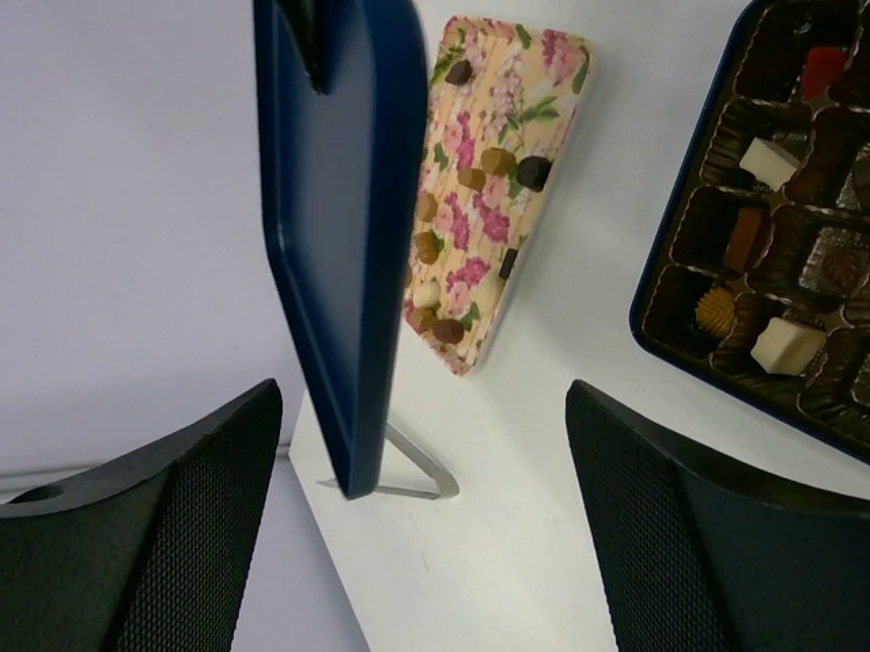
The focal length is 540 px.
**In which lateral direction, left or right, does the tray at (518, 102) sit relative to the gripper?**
right

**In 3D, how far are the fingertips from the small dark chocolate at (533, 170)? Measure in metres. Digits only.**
0.314

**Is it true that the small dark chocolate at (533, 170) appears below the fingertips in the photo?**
No

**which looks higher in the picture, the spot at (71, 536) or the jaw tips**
The jaw tips

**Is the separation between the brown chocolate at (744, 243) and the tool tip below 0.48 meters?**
Yes

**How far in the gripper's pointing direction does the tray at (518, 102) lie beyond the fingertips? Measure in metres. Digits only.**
0.353

